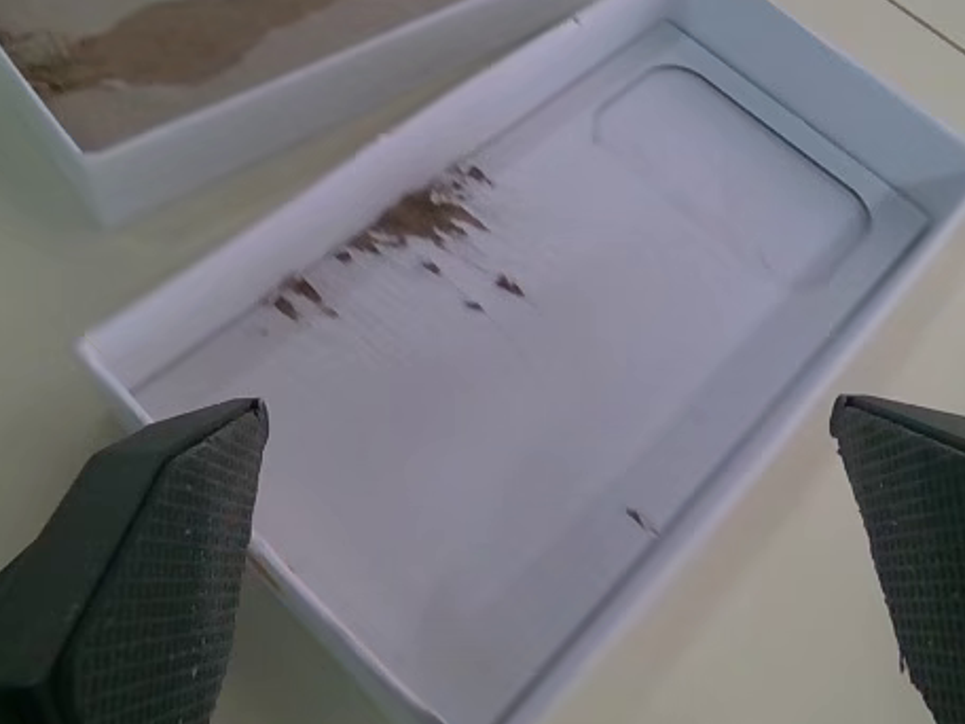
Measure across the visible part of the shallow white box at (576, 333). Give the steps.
Physical size ≈ 11.4 cm
Endpoints: (371, 145), (744, 487)
Size in pixels = sqrt((744 - 371)^2 + (487 - 145)^2) = 506 px
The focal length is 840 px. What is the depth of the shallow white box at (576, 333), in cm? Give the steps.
Distance = focal length * physical size / size in pixels = 840 * 11.4 / 506 = 18.9 cm
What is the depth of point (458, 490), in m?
0.18
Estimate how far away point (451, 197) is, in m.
0.22
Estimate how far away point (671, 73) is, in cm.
25.7
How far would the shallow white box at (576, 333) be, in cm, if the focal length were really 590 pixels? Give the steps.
Distance = focal length * physical size / size in pixels = 590 * 11.4 / 506 = 13.3 cm
